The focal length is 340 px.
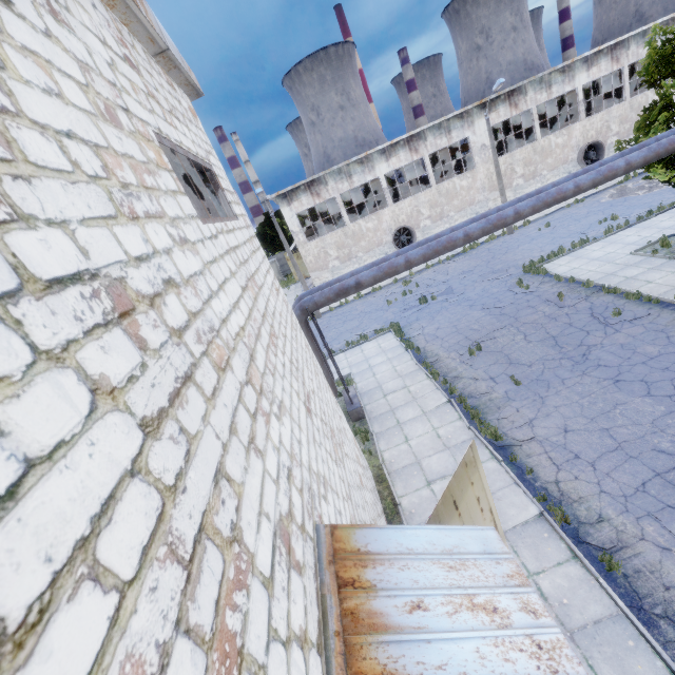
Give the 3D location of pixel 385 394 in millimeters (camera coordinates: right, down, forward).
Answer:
(2043, 2447, 14367)

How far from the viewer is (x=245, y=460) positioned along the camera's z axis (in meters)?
2.43

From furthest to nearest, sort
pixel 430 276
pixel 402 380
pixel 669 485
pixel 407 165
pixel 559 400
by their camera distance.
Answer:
pixel 407 165
pixel 430 276
pixel 402 380
pixel 559 400
pixel 669 485

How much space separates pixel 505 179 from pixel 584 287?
18.9 metres

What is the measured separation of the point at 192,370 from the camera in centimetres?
223

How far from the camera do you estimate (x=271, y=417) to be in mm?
3424

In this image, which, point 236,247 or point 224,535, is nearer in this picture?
point 224,535

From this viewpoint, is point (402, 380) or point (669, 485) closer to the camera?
point (669, 485)

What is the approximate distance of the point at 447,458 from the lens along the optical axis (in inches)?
402

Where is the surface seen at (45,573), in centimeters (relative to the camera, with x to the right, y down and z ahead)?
(-81, 65, 94)

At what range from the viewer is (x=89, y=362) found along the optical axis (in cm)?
141

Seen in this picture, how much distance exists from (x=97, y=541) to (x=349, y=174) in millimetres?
30836

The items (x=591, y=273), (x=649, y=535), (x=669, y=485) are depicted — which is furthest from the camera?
(x=591, y=273)

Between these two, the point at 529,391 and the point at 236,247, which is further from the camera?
the point at 529,391

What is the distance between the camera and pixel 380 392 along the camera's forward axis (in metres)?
14.7

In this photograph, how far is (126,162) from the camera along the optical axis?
2611 millimetres

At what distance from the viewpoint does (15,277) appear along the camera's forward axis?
124cm

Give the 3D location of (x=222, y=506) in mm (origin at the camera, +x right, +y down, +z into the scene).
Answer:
(-650, 952, 1898)

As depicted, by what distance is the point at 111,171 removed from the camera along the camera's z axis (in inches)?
91.2

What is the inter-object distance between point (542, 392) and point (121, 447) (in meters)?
12.4

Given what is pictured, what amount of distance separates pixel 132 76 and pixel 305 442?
467 cm

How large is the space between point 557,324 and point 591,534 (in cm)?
923

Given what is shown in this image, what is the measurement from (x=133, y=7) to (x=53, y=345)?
5202 mm
